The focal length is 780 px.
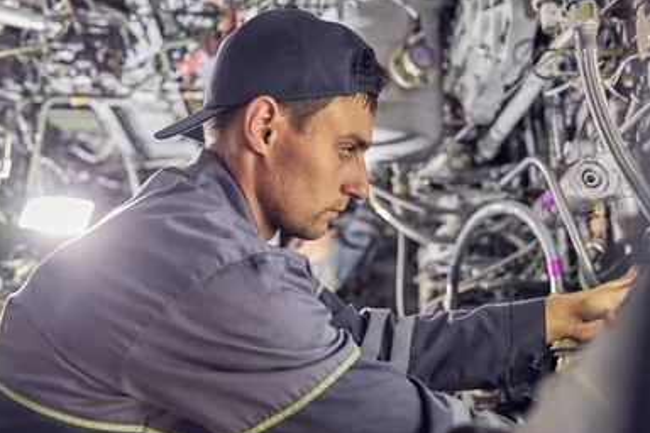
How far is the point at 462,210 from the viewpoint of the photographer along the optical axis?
305cm

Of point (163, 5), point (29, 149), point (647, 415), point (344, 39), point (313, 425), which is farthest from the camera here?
point (29, 149)

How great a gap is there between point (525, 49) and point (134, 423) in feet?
6.16

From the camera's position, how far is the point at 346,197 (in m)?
1.38

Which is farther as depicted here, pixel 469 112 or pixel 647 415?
pixel 469 112

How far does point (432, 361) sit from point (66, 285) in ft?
2.23

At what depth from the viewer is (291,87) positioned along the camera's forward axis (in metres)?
1.28

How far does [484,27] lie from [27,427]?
2093mm

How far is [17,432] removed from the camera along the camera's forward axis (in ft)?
3.66

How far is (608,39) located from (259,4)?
179cm

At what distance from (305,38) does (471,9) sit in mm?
1816

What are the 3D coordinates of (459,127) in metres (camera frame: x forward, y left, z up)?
(3.29, -0.56, 0.37)

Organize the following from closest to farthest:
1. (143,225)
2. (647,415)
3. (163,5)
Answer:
(647,415), (143,225), (163,5)

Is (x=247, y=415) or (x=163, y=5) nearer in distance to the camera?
(x=247, y=415)

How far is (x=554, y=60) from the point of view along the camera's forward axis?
2177 mm

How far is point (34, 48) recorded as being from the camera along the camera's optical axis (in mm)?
3375

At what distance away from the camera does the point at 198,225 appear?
42.0 inches

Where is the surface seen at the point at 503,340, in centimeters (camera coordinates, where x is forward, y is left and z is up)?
(141, -32, -23)

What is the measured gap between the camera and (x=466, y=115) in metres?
3.04

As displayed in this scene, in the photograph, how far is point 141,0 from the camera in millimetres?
3522

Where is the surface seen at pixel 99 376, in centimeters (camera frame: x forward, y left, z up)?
(106, 31, -22)

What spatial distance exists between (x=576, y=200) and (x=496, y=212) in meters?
0.26

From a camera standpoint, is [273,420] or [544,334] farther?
[544,334]
